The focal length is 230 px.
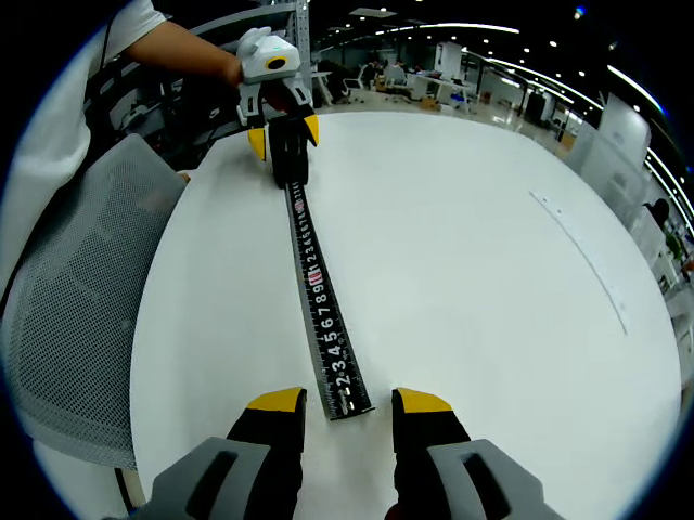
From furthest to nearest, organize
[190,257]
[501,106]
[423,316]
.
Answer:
[501,106], [190,257], [423,316]

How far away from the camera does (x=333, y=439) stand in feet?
0.37

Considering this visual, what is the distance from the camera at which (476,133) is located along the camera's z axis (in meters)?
0.44

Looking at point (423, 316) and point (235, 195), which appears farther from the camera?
point (235, 195)

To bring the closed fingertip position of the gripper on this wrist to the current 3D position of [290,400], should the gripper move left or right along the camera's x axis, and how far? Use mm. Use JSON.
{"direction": "left", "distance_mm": 31}

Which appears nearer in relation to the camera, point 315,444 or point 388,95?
point 315,444

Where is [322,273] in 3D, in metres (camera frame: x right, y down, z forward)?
(-0.022, -0.002, 0.185)

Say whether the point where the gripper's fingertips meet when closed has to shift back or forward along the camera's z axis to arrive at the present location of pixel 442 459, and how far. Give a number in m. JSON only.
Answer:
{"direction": "back", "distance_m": 0.080}

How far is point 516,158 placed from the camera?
1.187 feet

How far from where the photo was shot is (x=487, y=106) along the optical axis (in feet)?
10.74

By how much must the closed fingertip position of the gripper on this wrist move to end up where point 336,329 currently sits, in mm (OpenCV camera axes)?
(-13, -25, 29)

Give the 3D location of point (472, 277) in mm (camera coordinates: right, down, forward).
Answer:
(105, 2, 178)

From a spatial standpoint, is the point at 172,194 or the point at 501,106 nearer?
the point at 172,194

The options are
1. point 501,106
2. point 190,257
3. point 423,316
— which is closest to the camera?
point 423,316

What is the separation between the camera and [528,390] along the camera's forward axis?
118 millimetres

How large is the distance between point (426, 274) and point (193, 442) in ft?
0.74

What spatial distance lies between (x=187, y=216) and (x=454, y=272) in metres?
0.34

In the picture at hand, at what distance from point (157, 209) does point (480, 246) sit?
1.454ft

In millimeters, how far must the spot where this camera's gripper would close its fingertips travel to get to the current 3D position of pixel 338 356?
22

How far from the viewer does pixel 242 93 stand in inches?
8.73

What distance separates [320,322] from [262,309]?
1.88 inches

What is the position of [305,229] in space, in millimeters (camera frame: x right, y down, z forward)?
(-43, -45, 218)

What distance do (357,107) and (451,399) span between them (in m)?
4.00

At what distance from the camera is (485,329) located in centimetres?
15.0

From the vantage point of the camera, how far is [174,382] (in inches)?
4.98

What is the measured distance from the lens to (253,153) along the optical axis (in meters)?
0.37

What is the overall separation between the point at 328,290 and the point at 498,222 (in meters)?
0.21
